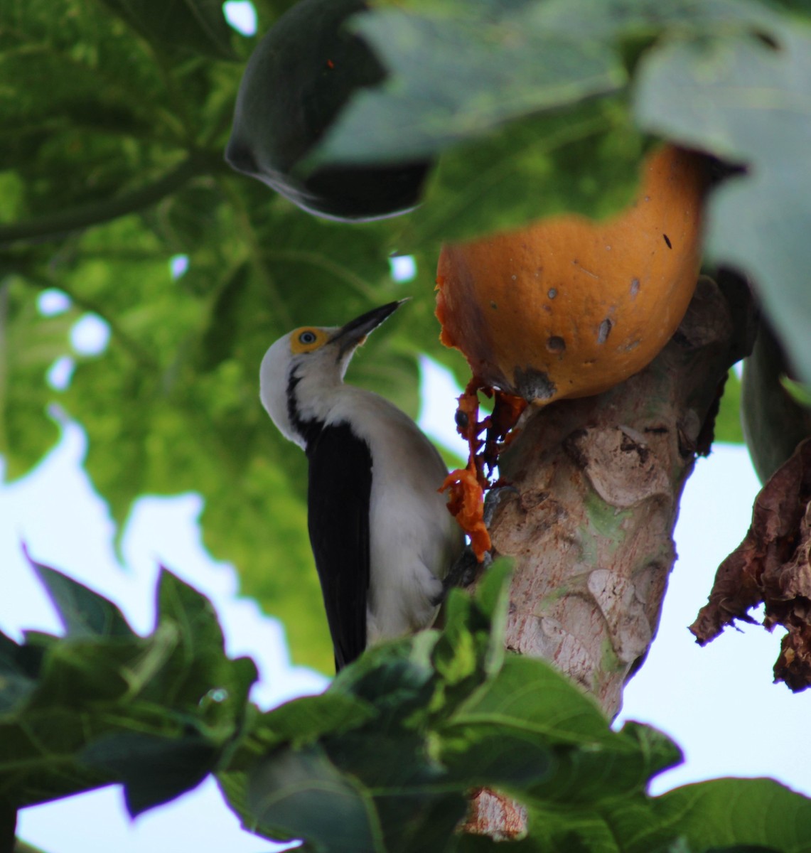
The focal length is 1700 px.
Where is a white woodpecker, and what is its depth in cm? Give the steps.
Location: (362, 487)
Edge pixels: (315, 328), (405, 632)
Size in the image = √((405 − 315)² + (632 − 328)²) = 317 px
Real size ≈ 14.5 cm
Distance from the camera = focal length × real size / size in the image = 1700 × 14.5 / 317 = 77.8 cm
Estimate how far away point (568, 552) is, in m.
0.550
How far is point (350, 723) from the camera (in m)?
0.457
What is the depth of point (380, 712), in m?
0.461
